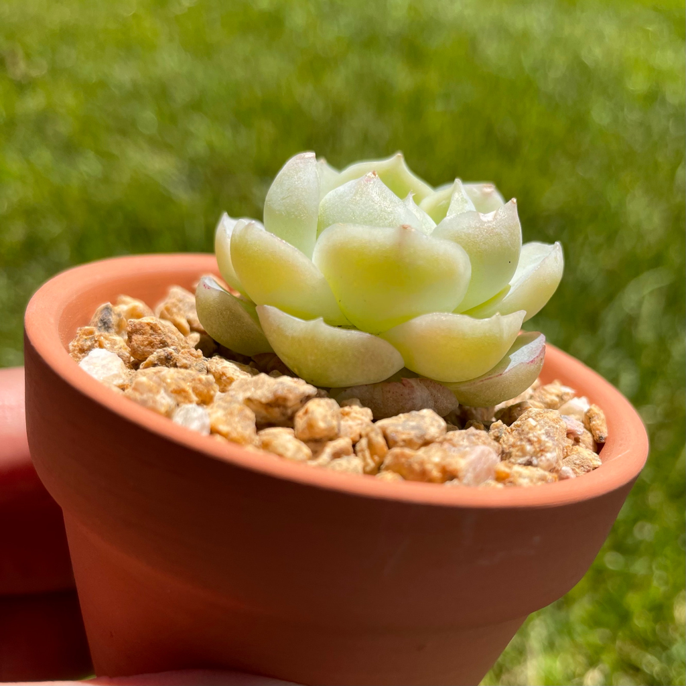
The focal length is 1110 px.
1. How long do you think the echeveria rosette is?
[a] 0.061 m
[b] 0.096 m
[c] 0.038 m
[c] 0.038 m
2. how long is the thing, the pot rim
[a] 0.130 m
[b] 0.034 m
[c] 0.018 m
[d] 0.067 m
[d] 0.067 m
